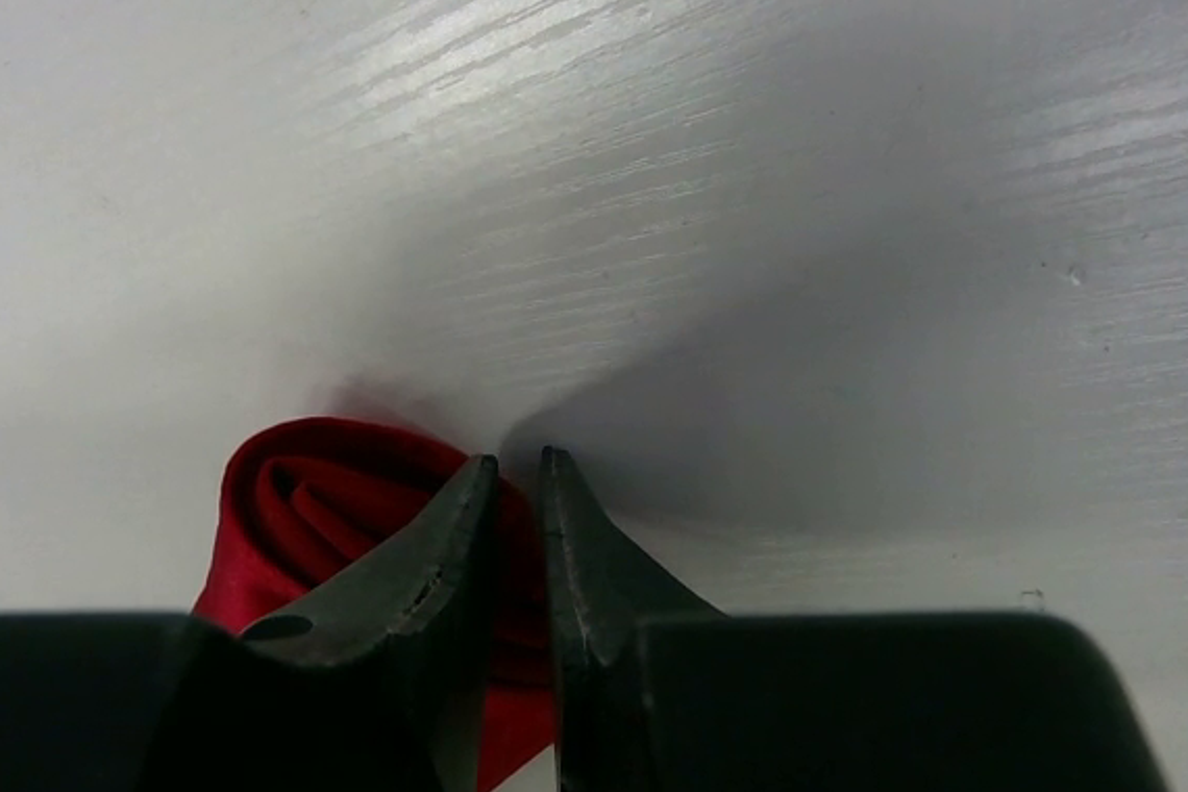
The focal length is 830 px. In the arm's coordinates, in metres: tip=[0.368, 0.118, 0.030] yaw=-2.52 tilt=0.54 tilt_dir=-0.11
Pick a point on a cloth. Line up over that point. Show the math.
Cloth: pixel (305, 495)
Going straight down, the gripper lands at: (528, 458)
Error right in the image ~ -0.035 m
Error up in the image ~ -0.004 m
Image right, in the arm's axes = (cos(yaw), sin(yaw)) = (cos(-2.52), sin(-2.52)) = (-0.813, -0.582)
Image up, in the arm's axes = (-sin(yaw), cos(yaw)) = (0.582, -0.813)
Move = error right * image right + error up * image up = -0.035 * (-0.813, -0.582) + (-0.004) * (0.582, -0.813) = (0.026, 0.024) m
New position = tip + move = (0.368, 0.118) + (0.026, 0.024) = (0.394, 0.142) m
Length of the move = sqrt(0.026**2 + 0.024**2) = 0.035 m
Lined up before the move (within 0.02 m)? 0.035 >= 0.02, so no
